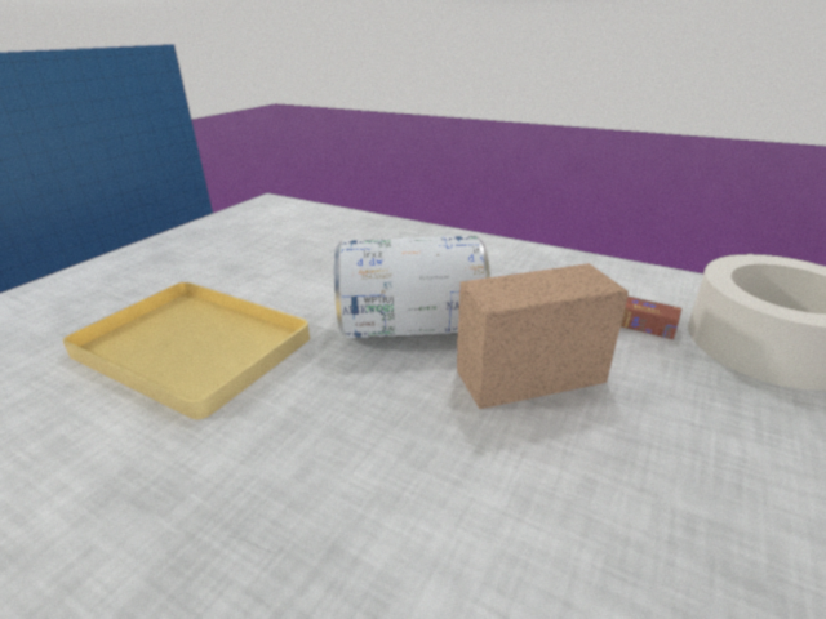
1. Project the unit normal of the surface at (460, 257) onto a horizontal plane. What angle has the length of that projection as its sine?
30 degrees.
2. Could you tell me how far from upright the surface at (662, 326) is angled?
0 degrees.
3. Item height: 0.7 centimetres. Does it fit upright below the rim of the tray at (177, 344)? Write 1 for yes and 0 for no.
1
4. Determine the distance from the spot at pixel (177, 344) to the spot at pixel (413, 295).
18.7 centimetres.
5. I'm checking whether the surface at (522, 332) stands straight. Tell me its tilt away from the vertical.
0 degrees.
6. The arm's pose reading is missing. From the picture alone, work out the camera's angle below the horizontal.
30 degrees.
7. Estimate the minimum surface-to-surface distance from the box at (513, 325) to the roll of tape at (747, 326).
9.0 centimetres.
